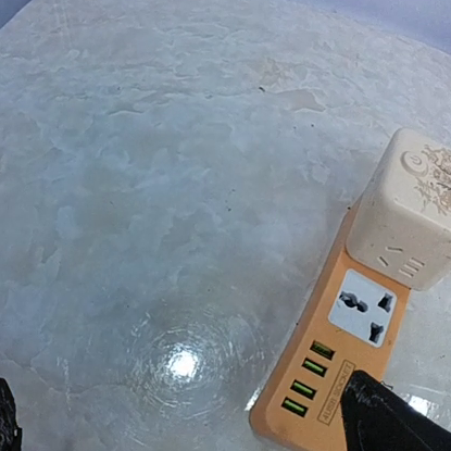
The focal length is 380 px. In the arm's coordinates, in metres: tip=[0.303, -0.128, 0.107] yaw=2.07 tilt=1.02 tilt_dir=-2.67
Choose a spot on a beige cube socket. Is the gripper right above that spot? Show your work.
Beige cube socket: pixel (418, 220)
Spot straight below the gripper: (170, 414)
Gap right in the picture: about 0.107 m
Gap up in the picture: about 0.064 m
Picture right, in the arm's axes = (cos(yaw), sin(yaw)) = (cos(2.07), sin(2.07)) = (-0.479, 0.878)
Picture up, in the arm's axes = (-sin(yaw), cos(yaw)) = (-0.878, -0.479)
Move = gap right * picture right + gap up * picture up = 0.107 * (-0.479, 0.878) + 0.064 * (-0.878, -0.479) = (-0.107, 0.063) m
Target = tip + move = (0.303, -0.128) + (-0.107, 0.063) = (0.196, -0.065) m
Length of the move = sqrt((-0.107)^2 + 0.063^2) = 0.124 m
Lined up (within 0.02 m)? 0.124 >= 0.02, so no
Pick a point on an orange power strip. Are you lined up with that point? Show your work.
Orange power strip: pixel (347, 329)
Spot straight below the gripper: (170, 414)
Gap right in the picture: about 0.089 m
Gap up in the picture: about 0.034 m
Picture right, in the arm's axes = (cos(yaw), sin(yaw)) = (cos(2.07), sin(2.07)) = (-0.479, 0.878)
Picture up, in the arm's axes = (-sin(yaw), cos(yaw)) = (-0.878, -0.479)
Move = gap right * picture right + gap up * picture up = 0.089 * (-0.479, 0.878) + 0.034 * (-0.878, -0.479) = (-0.072, 0.062) m
Target = tip + move = (0.303, -0.128) + (-0.072, 0.062) = (0.231, -0.066) m
Length of the move = sqrt((-0.072)^2 + 0.062^2) = 0.095 m
Lined up (within 0.02 m)? 0.095 >= 0.02, so no
